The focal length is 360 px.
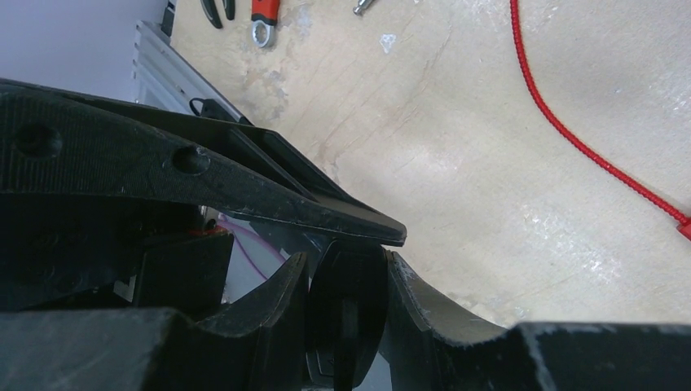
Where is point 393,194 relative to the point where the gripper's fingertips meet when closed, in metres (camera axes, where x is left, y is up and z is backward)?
(-0.046, 0.032, -0.222)

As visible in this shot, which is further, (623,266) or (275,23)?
(275,23)

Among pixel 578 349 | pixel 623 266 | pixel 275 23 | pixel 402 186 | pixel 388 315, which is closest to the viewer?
pixel 578 349

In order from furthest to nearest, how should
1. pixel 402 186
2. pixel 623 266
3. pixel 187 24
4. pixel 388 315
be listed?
pixel 187 24, pixel 402 186, pixel 623 266, pixel 388 315

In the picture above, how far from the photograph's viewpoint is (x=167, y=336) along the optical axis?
37 mm

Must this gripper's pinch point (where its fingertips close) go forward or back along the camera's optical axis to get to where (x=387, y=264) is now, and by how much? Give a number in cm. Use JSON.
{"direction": "back", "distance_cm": 2.0}

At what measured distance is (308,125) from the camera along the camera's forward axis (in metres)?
0.41

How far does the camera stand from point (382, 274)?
5.06 inches

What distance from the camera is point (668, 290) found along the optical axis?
0.25 m

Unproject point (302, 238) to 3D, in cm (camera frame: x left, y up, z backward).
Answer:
(6.3, -4.9, -45.4)

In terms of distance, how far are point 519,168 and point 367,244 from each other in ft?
0.70

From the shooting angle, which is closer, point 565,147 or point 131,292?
point 131,292

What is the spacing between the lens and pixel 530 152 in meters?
0.28

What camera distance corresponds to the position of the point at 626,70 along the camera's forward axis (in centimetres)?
23.8

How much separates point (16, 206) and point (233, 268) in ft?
1.65

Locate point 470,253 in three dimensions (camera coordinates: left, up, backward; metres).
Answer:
(-0.113, -0.051, -0.336)

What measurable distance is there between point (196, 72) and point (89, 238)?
0.47 meters

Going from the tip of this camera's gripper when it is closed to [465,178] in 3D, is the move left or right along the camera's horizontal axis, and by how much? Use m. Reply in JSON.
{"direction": "right", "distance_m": 0.105}

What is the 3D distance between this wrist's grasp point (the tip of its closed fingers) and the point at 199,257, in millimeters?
65

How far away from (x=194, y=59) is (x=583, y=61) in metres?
0.48

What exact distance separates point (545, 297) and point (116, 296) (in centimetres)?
31.4

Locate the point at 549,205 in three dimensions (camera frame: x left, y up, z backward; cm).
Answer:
(-16.1, -0.4, -28.6)

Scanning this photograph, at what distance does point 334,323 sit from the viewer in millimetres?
124

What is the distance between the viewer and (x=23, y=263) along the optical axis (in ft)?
0.31

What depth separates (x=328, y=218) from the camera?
122 millimetres

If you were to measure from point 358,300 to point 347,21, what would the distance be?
0.31 m
